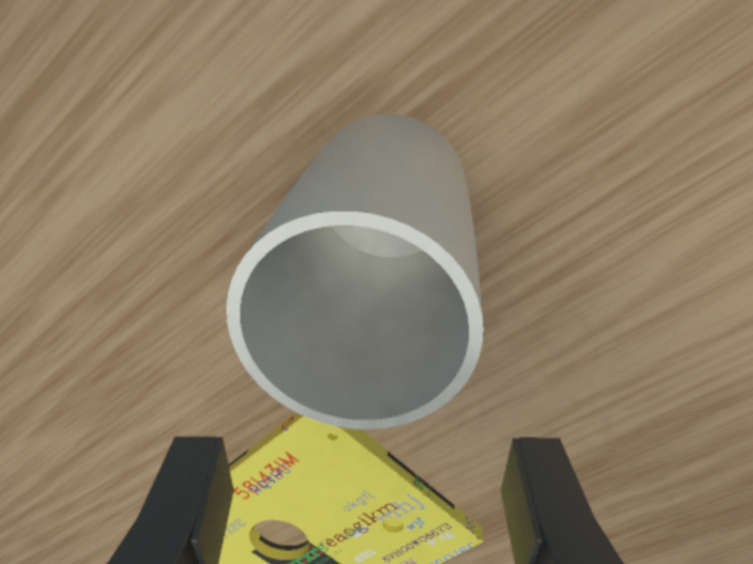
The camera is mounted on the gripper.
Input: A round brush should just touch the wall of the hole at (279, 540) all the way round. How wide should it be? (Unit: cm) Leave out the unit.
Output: 4.1
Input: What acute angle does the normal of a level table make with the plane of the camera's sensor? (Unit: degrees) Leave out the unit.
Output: 61
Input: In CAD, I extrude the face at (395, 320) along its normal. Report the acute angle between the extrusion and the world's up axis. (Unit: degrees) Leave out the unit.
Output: 88
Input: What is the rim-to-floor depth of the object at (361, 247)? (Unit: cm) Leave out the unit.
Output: 11.5
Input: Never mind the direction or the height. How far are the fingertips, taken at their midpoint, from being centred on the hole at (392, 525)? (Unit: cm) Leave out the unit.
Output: 21.7
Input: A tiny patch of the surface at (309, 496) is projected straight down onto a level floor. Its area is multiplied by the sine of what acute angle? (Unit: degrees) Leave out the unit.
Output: 90
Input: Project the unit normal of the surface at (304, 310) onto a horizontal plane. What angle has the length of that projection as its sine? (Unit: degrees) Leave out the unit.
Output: 89
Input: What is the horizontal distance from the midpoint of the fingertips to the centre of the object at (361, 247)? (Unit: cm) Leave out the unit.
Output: 1.1
